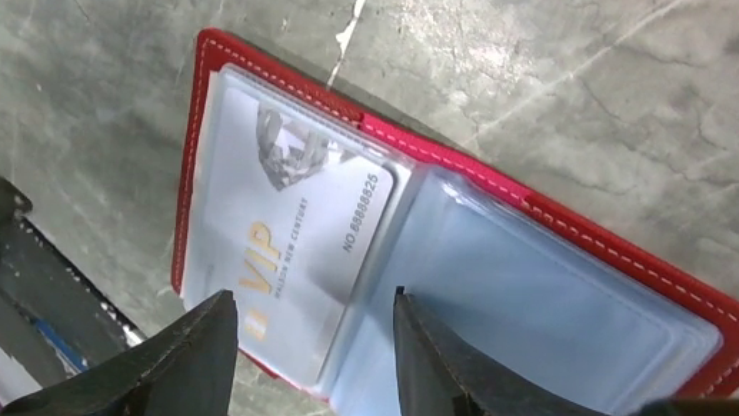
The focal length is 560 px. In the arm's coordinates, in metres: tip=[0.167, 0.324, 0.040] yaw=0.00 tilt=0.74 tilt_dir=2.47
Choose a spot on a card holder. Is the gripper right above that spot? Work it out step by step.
Card holder: at (592, 318)
Where the gripper would land: (344, 284)
Gap right in the image ≈ 0.064 m
Gap up in the image ≈ 0.011 m, after correcting for the viewing angle (in raw pixels, the point is below the landing spot)
Image right, in the arm's axes = (cos(yaw), sin(yaw)) = (cos(0.00), sin(0.00)) = (1.000, 0.000)
Image up, in the arm's axes = (-sin(yaw), cos(yaw)) = (0.000, 1.000)
Move = gap right × image right + gap up × image up = 0.064 × (1.000, 0.000) + 0.011 × (0.000, 1.000) = (0.064, 0.011) m
New position = tip + move = (0.167, 0.324) + (0.064, 0.011) = (0.231, 0.335) m
Distance to move = √(0.064² + 0.011²) = 0.065 m
Lined up (within 0.02 m)? 0.065 ≥ 0.02, so no
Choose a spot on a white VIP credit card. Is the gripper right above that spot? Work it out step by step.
White VIP credit card: at (290, 192)
Where the gripper would land: (344, 284)
Gap right in the image ≈ -0.018 m
Gap up in the image ≈ 0.025 m
Image right, in the arm's axes = (cos(yaw), sin(yaw)) = (cos(0.00), sin(0.00)) = (1.000, 0.000)
Image up, in the arm's axes = (-sin(yaw), cos(yaw)) = (0.000, 1.000)
Move = gap right × image right + gap up × image up = -0.018 × (1.000, 0.000) + 0.025 × (0.000, 1.000) = (-0.018, 0.025) m
New position = tip + move = (0.167, 0.324) + (-0.018, 0.025) = (0.149, 0.349) m
Distance to move = √((-0.018)² + 0.025²) = 0.031 m
Lined up (within 0.02 m)? 0.031 ≥ 0.02, so no
